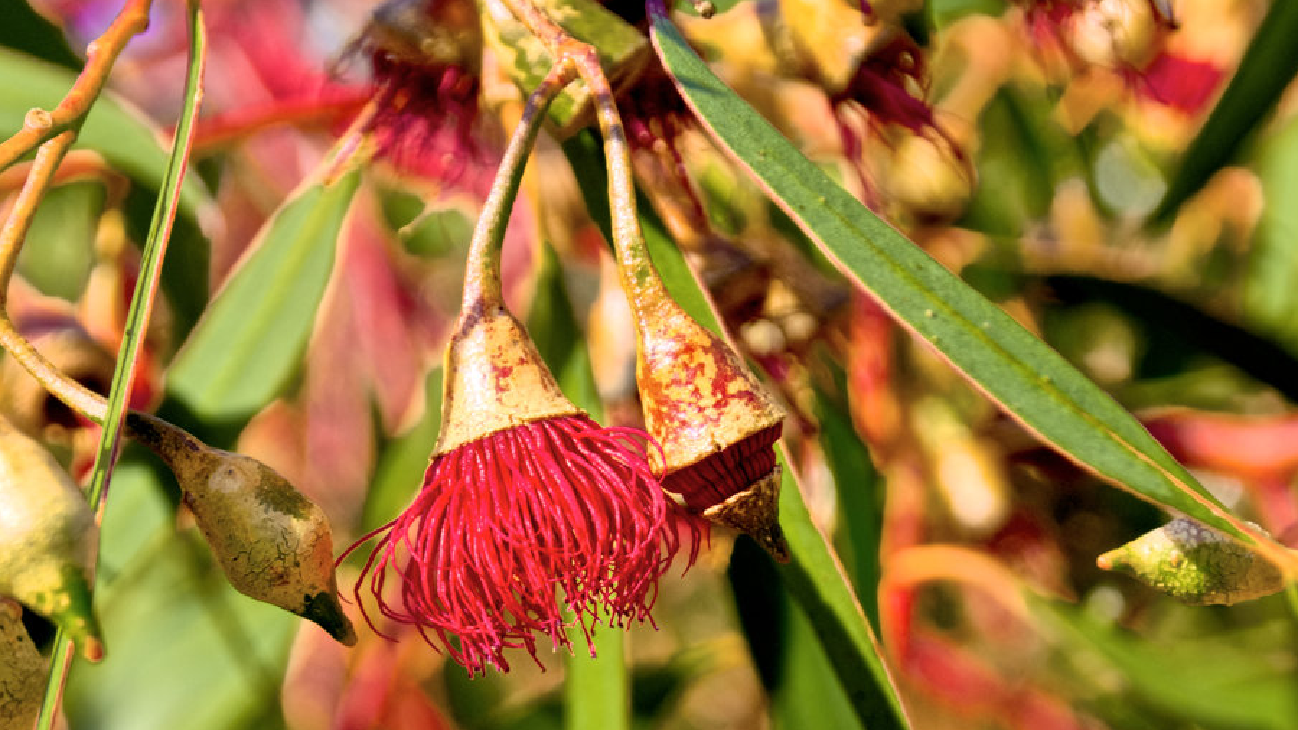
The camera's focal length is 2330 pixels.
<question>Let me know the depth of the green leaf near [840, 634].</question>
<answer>9.2 inches.</answer>
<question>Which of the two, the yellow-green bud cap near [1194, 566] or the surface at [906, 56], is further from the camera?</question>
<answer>The surface at [906, 56].</answer>
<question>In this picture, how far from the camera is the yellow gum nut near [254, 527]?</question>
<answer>7.8 inches.</answer>
